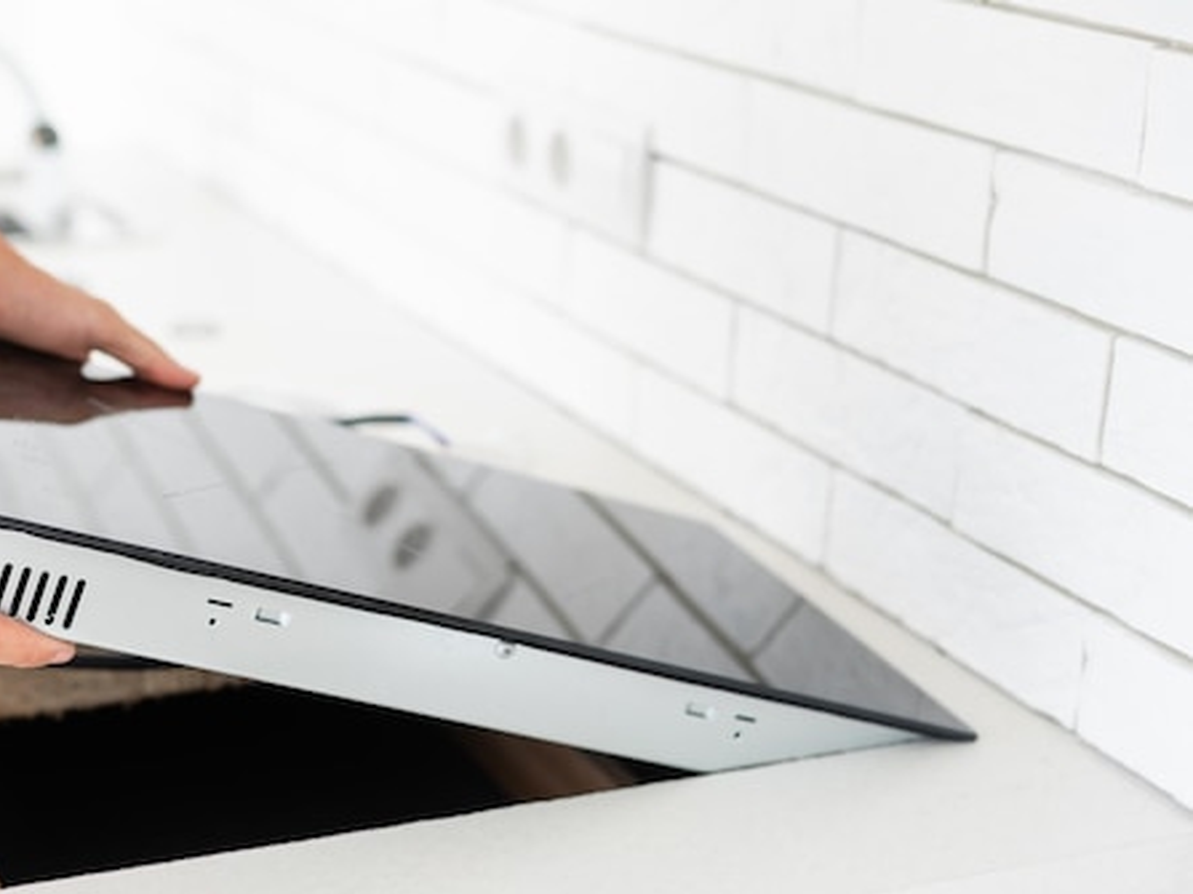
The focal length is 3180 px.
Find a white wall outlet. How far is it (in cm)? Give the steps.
Pixel: (580, 164)
Endpoints: (508, 113), (647, 209)
Size in pixels = √((647 - 508)² + (209 - 113)²) = 169 px
Real size ≈ 10.2 cm
Distance = focal length · real size / size in pixels = 3180 · 10.2 / 169 = 191.9 cm
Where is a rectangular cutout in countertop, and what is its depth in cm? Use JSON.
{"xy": [198, 780], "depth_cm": 166.9}
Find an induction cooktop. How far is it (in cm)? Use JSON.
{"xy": [369, 567], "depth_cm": 142.7}
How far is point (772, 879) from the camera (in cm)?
138.7
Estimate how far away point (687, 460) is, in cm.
184.5
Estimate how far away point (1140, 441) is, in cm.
145.0
